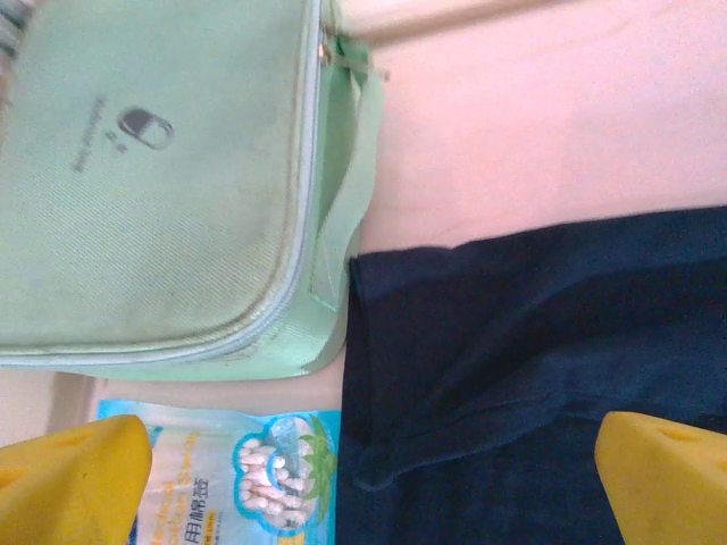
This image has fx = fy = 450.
### Identify the one nearer the gripper fingertips: the navy cloth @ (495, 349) or the blue printed packet. Reply in plain English.
Among the navy cloth and the blue printed packet, the end effector's fingertips are closer to the navy cloth.

